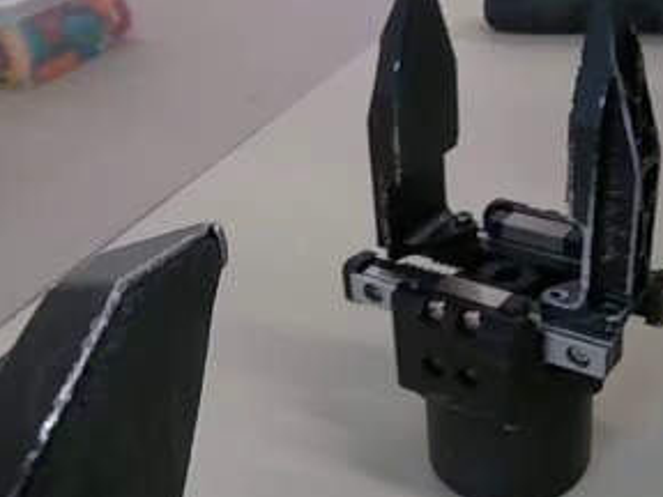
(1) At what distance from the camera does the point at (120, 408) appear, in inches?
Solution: around 3.1 inches
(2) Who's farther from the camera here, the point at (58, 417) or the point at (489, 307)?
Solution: the point at (489, 307)
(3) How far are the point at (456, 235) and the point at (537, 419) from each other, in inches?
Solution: around 2.2 inches
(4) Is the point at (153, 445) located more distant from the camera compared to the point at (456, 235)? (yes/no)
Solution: no
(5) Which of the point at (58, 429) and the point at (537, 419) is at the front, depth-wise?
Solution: the point at (58, 429)
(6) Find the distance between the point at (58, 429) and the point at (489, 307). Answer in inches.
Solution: around 6.5 inches
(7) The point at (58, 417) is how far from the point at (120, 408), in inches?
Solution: around 0.4 inches
